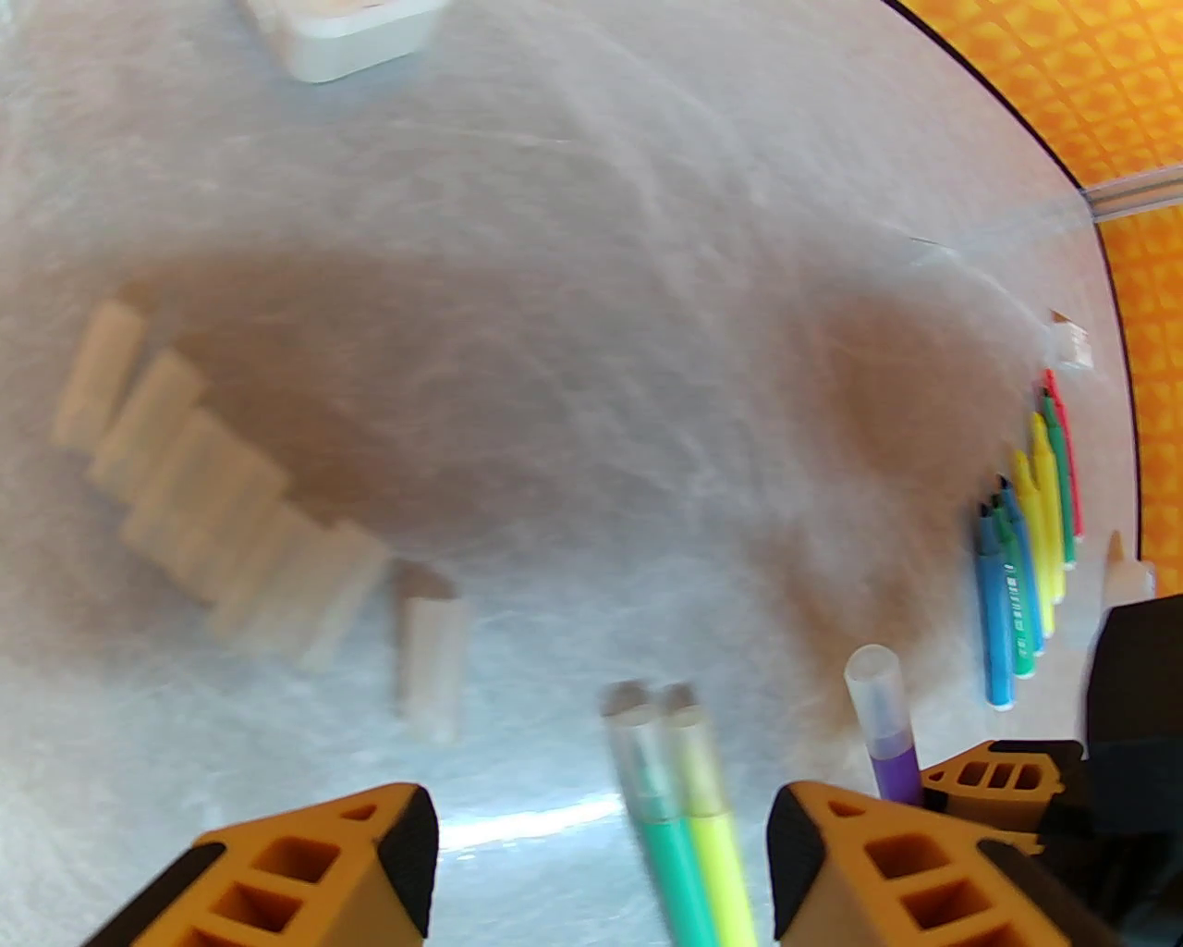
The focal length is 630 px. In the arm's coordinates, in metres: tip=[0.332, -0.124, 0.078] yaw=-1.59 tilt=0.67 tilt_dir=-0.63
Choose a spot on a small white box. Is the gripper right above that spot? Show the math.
Small white box: pixel (322, 41)
Where the gripper would land: (443, 686)
Offset right in the picture ≈ -0.052 m
Offset up in the picture ≈ 0.172 m
Picture right, in the arm's axes = (cos(yaw), sin(yaw)) = (cos(-1.59), sin(-1.59)) = (-0.019, -1.000)
Picture up, in the arm's axes = (-sin(yaw), cos(yaw)) = (1.000, -0.019)
Move = offset right × picture right + offset up × picture up = -0.052 × (-0.019, -1.000) + 0.172 × (1.000, -0.019) = (0.173, 0.049) m
Target = tip + move = (0.332, -0.124) + (0.173, 0.049) = (0.505, -0.075) m
Distance to move = √(0.173² + 0.049²) = 0.180 m
Lined up (within 0.02 m)? 0.180 ≥ 0.02, so no
